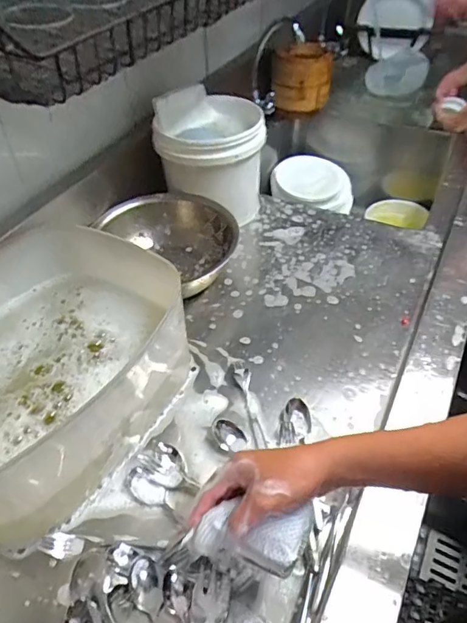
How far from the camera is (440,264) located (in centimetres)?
88.4

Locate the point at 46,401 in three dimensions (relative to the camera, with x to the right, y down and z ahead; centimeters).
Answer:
(-24.0, 11.6, 62.3)

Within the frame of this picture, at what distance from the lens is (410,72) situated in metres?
1.644

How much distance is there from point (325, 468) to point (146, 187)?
2.644 feet

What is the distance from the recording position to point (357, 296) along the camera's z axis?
2.878 ft

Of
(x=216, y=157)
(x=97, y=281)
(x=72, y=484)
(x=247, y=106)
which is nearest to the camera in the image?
(x=72, y=484)

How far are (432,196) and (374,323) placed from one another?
1.328 metres

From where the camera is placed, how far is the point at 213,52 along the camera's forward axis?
1214 mm

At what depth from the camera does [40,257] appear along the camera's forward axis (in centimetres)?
76.8

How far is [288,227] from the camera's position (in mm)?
1034

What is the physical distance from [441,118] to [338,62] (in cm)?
61.8

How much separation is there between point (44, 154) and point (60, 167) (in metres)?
0.041

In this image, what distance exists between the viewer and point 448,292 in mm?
835

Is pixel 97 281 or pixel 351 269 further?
pixel 351 269

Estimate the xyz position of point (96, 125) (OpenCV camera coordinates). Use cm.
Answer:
(-28.1, -38.1, 99.2)

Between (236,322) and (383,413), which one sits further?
(236,322)

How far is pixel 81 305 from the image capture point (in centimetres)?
75.0

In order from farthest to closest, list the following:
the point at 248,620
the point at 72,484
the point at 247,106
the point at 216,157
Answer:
the point at 247,106, the point at 216,157, the point at 72,484, the point at 248,620

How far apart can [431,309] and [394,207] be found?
0.809 metres

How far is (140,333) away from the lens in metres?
0.691

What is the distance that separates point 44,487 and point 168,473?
0.151 meters

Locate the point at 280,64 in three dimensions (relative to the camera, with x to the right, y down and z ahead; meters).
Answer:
(0.124, -0.651, 1.276)

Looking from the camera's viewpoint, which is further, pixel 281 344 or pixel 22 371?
pixel 281 344
